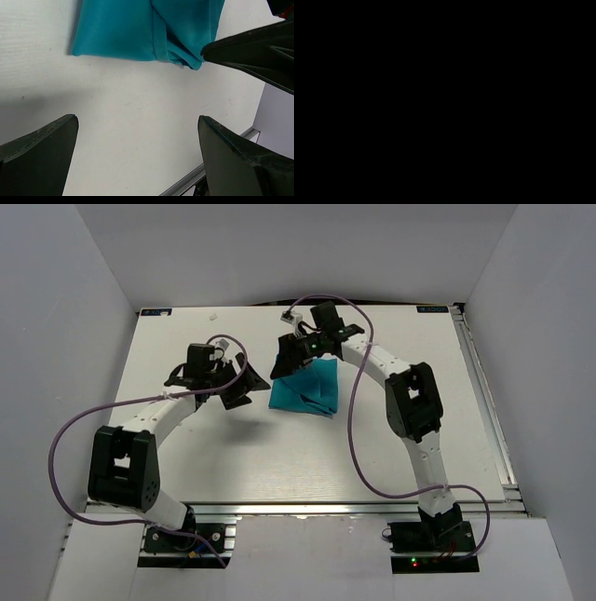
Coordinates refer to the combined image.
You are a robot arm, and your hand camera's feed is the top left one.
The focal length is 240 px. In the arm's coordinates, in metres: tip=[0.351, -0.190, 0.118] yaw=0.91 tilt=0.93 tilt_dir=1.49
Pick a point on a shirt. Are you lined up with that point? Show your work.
Shirt: pixel (126, 12)
Spot straight below the gripper: (53, 80)
Gap right in the picture ≈ 0.064 m
Gap up in the picture ≈ 0.054 m
Picture right, in the arm's axes = (cos(yaw), sin(yaw)) = (cos(0.91), sin(0.91)) = (0.614, 0.790)
Picture up, in the arm's axes = (-sin(yaw), cos(yaw)) = (-0.790, 0.614)
Move = gap right × picture right + gap up × picture up = 0.064 × (0.614, 0.790) + 0.054 × (-0.790, 0.614) = (-0.003, 0.084) m
Target = tip + move = (0.351, -0.190) + (-0.003, 0.084) = (0.348, -0.106) m
Distance to move = √((-0.003)² + 0.084²) = 0.084 m
Lined up (within 0.02 m)? 0.084 ≥ 0.02, so no
